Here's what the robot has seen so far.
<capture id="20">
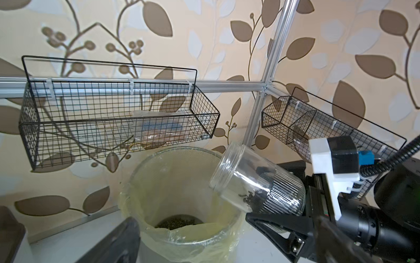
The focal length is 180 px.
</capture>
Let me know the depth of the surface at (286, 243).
23.2 centimeters
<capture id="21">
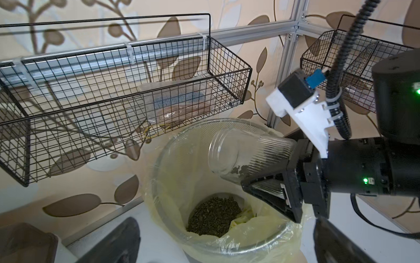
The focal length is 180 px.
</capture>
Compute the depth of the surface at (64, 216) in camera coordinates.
50.2 centimeters
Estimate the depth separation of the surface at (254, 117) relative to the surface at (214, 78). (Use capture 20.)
21.0 centimeters
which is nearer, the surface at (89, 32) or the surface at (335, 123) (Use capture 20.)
The surface at (89, 32)
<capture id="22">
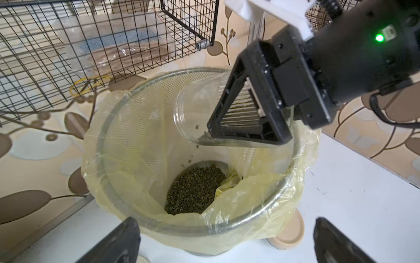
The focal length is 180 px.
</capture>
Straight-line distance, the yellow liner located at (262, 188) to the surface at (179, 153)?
26.8 centimeters
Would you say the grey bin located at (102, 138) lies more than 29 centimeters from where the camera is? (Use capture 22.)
No
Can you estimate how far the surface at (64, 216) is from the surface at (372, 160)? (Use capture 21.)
65.8 centimeters
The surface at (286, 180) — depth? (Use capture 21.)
18.9 centimeters
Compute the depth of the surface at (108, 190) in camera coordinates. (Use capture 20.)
62.9 centimeters
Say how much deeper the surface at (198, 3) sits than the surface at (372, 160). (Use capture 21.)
22.5 centimeters
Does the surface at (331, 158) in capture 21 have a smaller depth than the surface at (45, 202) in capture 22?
Yes
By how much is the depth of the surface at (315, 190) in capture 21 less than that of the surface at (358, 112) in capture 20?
32.0 centimeters
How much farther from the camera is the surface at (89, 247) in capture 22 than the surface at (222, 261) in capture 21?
18.8 centimeters
